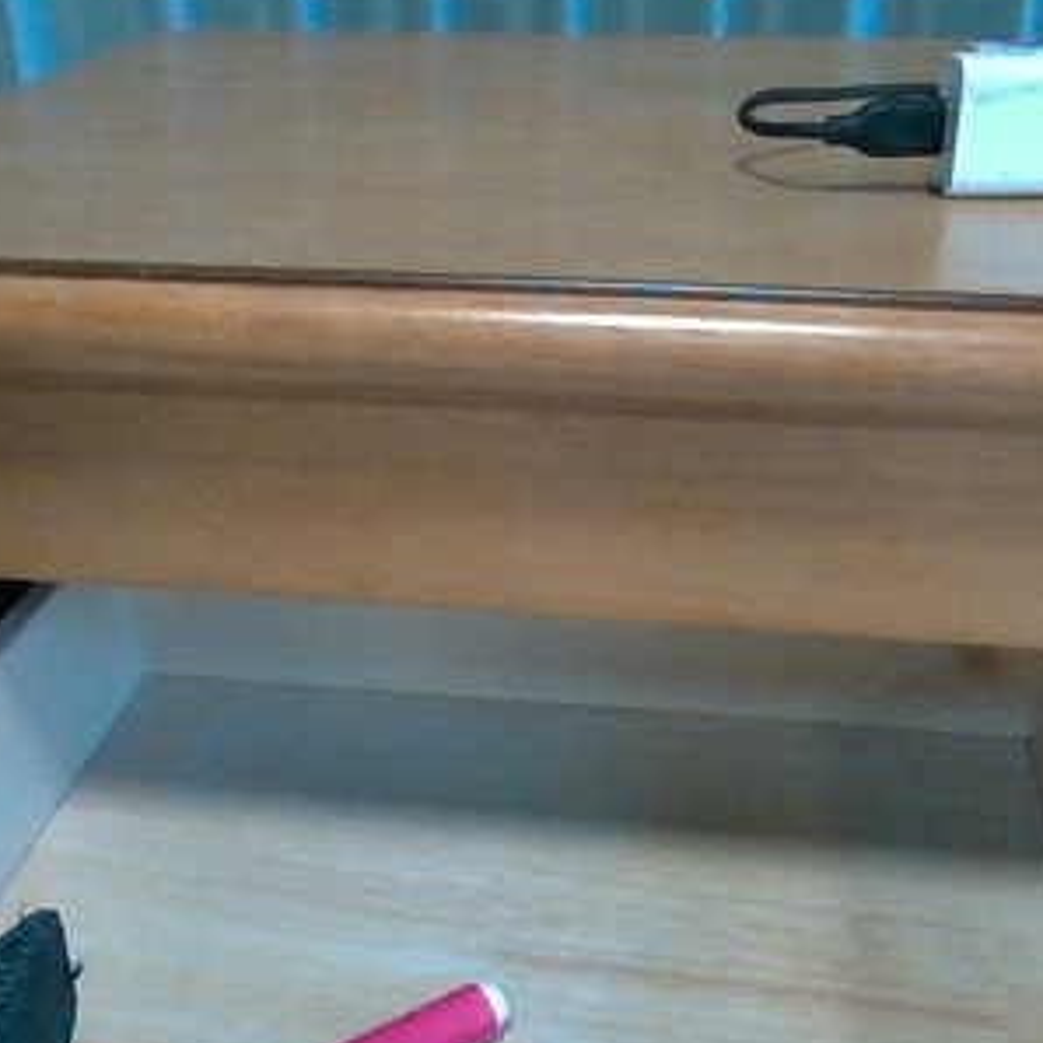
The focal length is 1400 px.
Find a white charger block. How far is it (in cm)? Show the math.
Pixel: (1037, 113)
Edge pixels: (1036, 50), (1036, 194)
Span in the image = 194 - 50 = 144 px
Real span ≈ 3.5 cm
Distance from the camera = focal length * real span / span in the image = 1400 * 3.5 / 144 = 34.0 cm
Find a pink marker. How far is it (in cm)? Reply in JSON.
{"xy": [470, 1020], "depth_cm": 37.0}
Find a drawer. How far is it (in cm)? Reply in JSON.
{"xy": [299, 796], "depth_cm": 46.8}
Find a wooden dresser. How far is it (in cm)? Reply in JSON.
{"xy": [610, 533], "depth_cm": 33.7}
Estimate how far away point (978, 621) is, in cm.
33.6
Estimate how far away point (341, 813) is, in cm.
46.1
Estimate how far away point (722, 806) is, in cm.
46.3
